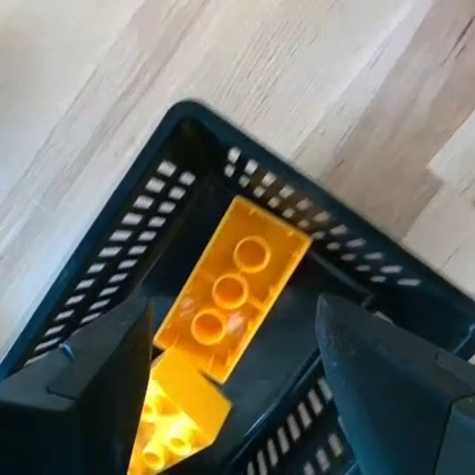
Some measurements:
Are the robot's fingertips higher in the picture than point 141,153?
no
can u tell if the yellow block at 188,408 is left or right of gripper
left
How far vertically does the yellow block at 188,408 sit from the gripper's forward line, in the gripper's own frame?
down 48 millimetres
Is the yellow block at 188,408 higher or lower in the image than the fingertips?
lower
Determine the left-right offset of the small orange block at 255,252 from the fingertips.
right 9 millimetres
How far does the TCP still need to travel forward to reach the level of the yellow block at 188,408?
about 21 millimetres
